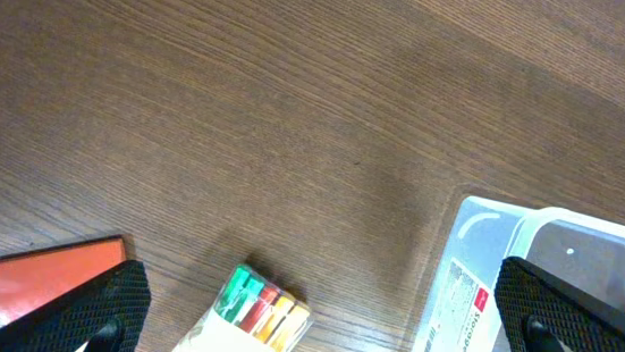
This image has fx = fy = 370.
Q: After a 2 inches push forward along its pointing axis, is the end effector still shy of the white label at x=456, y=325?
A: yep
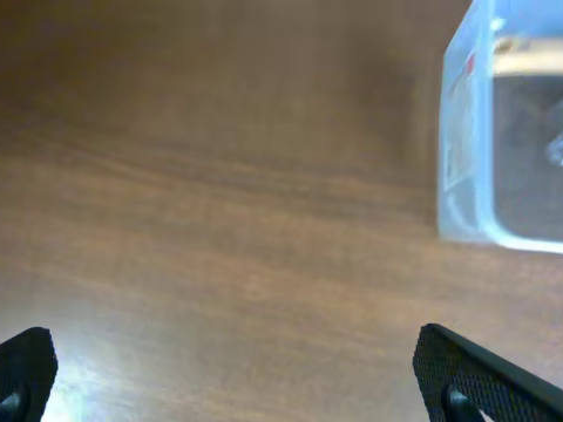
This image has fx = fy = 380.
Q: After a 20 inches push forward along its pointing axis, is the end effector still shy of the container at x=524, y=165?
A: nope
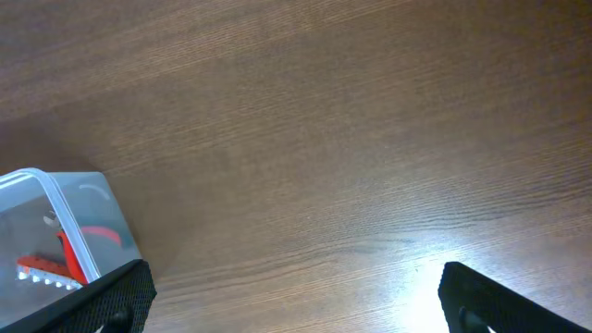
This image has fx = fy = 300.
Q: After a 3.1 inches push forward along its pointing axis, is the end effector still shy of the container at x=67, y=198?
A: yep
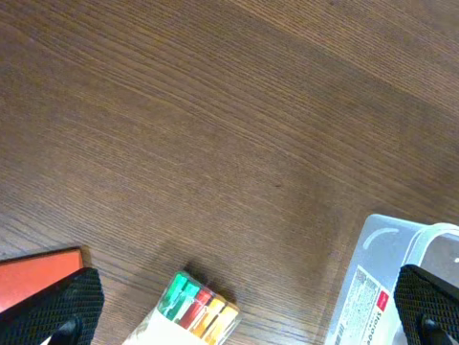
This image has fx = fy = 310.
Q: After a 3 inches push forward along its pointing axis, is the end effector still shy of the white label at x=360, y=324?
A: yep
